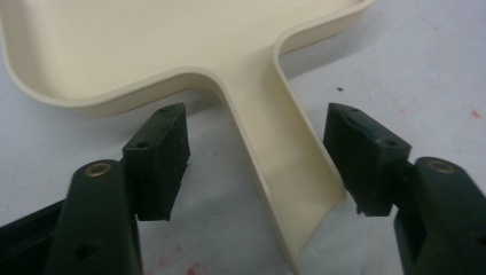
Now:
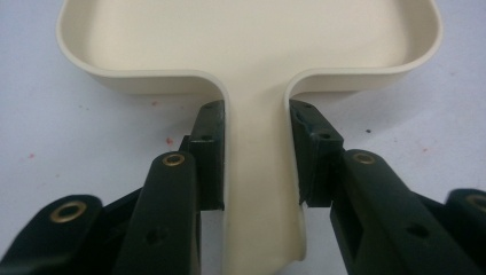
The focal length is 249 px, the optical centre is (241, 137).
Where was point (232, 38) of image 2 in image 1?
out of view
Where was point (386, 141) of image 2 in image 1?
[360, 100]
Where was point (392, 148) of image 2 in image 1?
[366, 108]
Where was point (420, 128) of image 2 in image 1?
[398, 87]
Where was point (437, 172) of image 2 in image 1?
[415, 134]
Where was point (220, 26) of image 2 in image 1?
out of view
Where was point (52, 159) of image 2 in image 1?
out of view
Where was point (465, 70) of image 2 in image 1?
[451, 24]
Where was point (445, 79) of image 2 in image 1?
[428, 34]
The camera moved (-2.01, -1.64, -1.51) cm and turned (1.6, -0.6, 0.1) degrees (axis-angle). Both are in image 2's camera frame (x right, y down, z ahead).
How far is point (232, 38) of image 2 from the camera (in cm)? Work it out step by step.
Same point in image 1: out of view, so can't triangulate
Depth ~ 12.4 cm
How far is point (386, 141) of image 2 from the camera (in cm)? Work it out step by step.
Same point in image 1: (360, 100)
Lens distortion: small
With the camera's turn undone = (360, 100) rotated by (-1.6, 0.6, -0.1) degrees = (363, 107)
Parallax in y = 107 - 141 = -34 px
Pixels from centre = 107 - 137 = -30 px
Depth = (focal length * move down - pixels from centre * move ahead) / parallax = (249 * (-1.64) - (-30) * (-1.51)) / (-34) = (-408.36 - 45.3) / (-34) = -453.66 / (-34) = 13.3 cm
